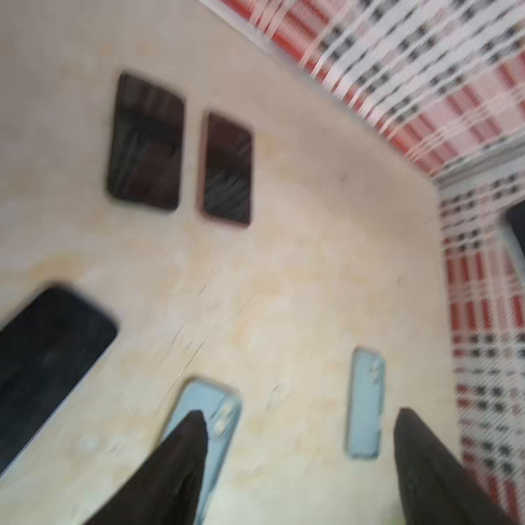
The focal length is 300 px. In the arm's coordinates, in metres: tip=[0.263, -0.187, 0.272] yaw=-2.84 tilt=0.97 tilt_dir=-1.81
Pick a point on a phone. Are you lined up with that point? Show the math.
Phone: at (365, 407)
Spot straight below the gripper: (134, 386)
Error right in the picture ≈ 0.343 m
Error up in the picture ≈ -0.043 m
Picture right, in the arm's axes = (cos(yaw), sin(yaw)) = (cos(-2.84), sin(-2.84)) = (-0.955, -0.297)
Picture up, in the arm's axes = (-sin(yaw), cos(yaw)) = (0.297, -0.955)
Move = error right · picture right + error up · picture up = 0.343 · (-0.955, -0.297) + (-0.043) · (0.297, -0.955) = (-0.340, -0.061) m
Goal = tip + move = (0.263, -0.187) + (-0.340, -0.061) = (-0.077, -0.248) m
Distance to move = √((-0.340)² + (-0.061)²) = 0.345 m
Lined up (within 0.02 m)? 0.345 ≥ 0.02, so no
